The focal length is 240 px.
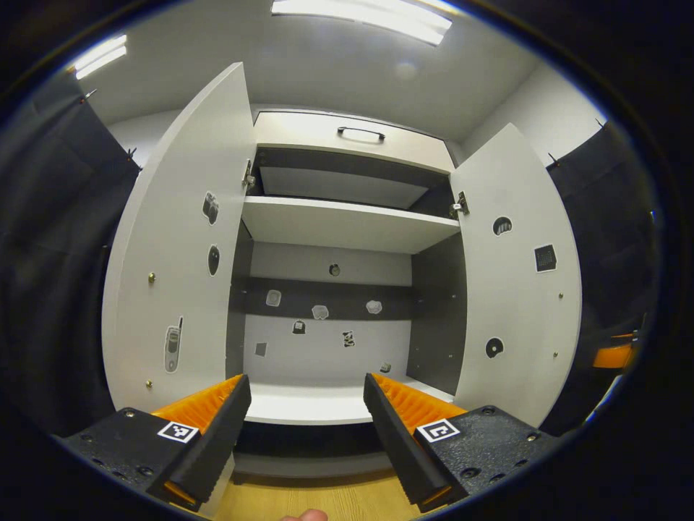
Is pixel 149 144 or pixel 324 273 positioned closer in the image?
pixel 324 273

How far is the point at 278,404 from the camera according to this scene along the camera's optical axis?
210 mm

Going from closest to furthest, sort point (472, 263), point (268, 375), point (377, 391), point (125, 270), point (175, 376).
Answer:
point (125, 270) → point (175, 376) → point (377, 391) → point (472, 263) → point (268, 375)

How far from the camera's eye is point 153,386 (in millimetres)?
60

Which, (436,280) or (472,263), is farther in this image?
(436,280)

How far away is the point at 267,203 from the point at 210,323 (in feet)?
0.478

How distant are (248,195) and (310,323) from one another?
241 millimetres

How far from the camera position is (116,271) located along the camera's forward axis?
49 mm

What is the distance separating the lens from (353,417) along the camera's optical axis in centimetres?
18.9

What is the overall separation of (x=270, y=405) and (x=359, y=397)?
117 millimetres

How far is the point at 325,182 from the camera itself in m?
0.322

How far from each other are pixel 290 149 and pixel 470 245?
24.7cm

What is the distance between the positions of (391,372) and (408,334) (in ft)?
0.275

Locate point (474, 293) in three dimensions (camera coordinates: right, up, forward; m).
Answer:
(0.147, -0.041, 0.234)

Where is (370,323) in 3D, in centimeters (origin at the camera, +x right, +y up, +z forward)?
(4.2, -12.1, 37.8)

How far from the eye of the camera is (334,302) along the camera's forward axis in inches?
14.46

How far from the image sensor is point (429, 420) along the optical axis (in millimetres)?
76

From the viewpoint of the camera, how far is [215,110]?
0.328 feet

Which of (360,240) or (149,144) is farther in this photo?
(149,144)

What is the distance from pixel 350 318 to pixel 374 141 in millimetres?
305

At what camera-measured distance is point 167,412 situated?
2.14 inches

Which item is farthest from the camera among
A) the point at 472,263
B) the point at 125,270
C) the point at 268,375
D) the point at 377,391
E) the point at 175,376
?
the point at 268,375

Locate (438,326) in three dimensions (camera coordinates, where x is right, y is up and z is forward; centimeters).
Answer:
(13.4, -10.5, 30.2)
